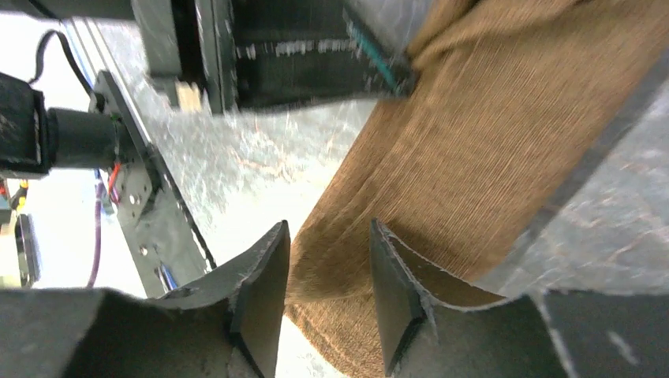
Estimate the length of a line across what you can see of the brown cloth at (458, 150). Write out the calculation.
Real size ≈ 7.5 cm
Opposite edges: (394, 101), (536, 210)
Size in the image = sqrt((536 - 394)^2 + (210 - 101)^2) = 179 px
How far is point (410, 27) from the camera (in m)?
0.169
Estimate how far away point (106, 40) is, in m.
0.418
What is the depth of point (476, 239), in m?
0.140
